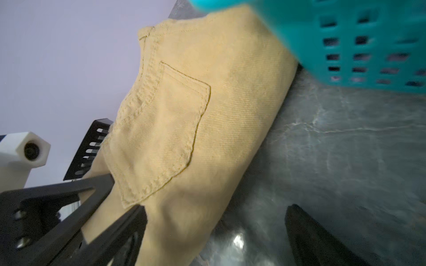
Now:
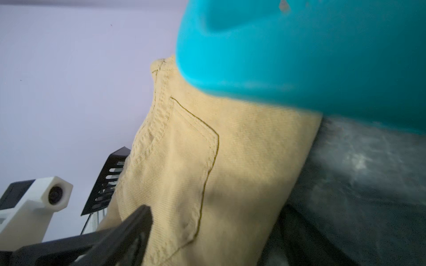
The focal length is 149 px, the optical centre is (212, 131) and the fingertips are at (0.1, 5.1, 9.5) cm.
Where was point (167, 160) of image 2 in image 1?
[157, 119]
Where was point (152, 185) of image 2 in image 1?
[142, 139]
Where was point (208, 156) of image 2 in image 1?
[200, 106]
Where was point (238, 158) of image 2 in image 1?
[228, 98]
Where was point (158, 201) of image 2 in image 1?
[148, 151]
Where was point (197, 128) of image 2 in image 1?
[189, 85]
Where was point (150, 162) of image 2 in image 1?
[140, 121]
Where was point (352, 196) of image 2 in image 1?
[313, 131]
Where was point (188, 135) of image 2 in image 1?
[179, 93]
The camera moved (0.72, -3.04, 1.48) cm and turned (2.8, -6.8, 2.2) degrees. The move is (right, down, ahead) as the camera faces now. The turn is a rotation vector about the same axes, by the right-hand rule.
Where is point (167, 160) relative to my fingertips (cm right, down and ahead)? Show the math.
Same point in image 1: (157, 119)
Lens distortion: small, but non-square pixels can throw off triangulation
Depth ≈ 14.6 cm
Right of the camera ≈ -4.3 cm
Down from the camera ≈ 2.7 cm
Offset = (right, down, depth) − fingertips = (-4.3, 2.7, 14.6) − (0.1, 5.1, 9.5) = (-4.4, -2.4, 5.1) cm
Between the fingers? no
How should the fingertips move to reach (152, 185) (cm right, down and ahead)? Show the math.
Same point in image 1: (142, 139)
Lens distortion: small, but non-square pixels can throw off triangulation
Depth ≈ 14.8 cm
Right of the camera ≈ -5.9 cm
Down from the camera ≈ 5.0 cm
Offset = (right, down, depth) − fingertips = (-5.9, 5.0, 14.8) − (0.1, 5.1, 9.5) = (-6.0, -0.1, 5.3) cm
Between the fingers? no
